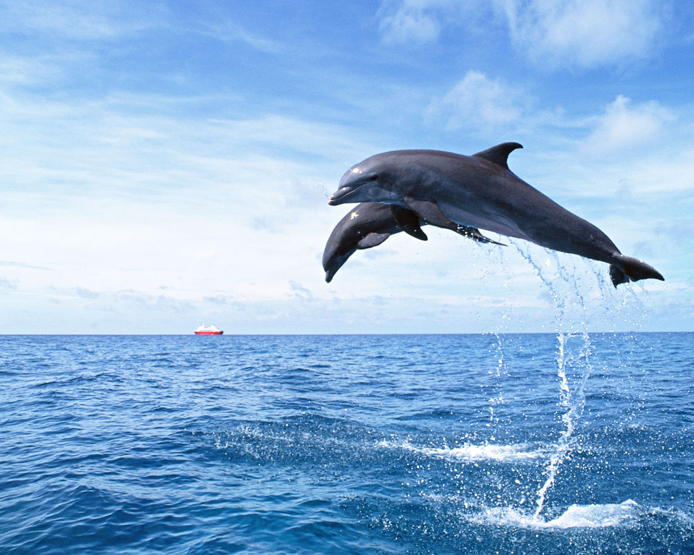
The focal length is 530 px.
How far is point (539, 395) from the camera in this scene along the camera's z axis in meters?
25.2

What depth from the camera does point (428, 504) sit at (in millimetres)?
10992

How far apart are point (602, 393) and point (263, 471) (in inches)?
715

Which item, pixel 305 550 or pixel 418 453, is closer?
pixel 305 550

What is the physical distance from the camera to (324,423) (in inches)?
723

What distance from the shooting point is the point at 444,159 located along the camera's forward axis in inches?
236

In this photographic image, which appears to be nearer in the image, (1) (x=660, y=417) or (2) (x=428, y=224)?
(2) (x=428, y=224)

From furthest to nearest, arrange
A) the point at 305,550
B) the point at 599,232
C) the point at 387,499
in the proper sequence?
the point at 387,499 → the point at 305,550 → the point at 599,232

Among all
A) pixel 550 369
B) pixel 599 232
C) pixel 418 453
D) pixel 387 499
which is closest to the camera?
pixel 599 232

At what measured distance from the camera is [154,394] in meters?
26.5

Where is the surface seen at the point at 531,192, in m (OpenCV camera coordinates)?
(2.02, -0.93, 5.83)

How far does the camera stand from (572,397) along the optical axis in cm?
2350

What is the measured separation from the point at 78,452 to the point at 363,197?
13.1 m

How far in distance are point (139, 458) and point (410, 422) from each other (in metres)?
8.97

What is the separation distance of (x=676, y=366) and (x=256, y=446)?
33.6 m

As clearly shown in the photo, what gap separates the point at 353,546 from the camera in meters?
9.27

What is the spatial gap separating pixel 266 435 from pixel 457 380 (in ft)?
60.1

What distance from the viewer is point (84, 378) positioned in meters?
34.0

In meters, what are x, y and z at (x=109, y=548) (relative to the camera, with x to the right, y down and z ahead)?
(-4.09, 4.67, 9.20)

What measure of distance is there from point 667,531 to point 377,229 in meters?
7.84

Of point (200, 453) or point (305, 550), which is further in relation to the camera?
point (200, 453)

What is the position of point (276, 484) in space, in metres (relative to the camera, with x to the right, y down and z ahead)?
(-1.61, 4.74, 12.22)

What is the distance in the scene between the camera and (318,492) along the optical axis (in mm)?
11664
